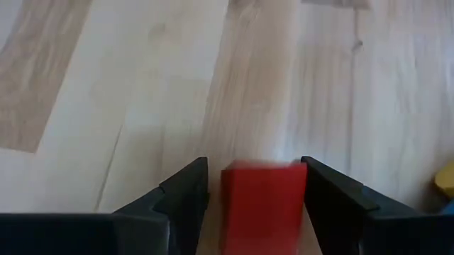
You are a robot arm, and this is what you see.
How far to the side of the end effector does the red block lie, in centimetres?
Right by 0.3 centimetres

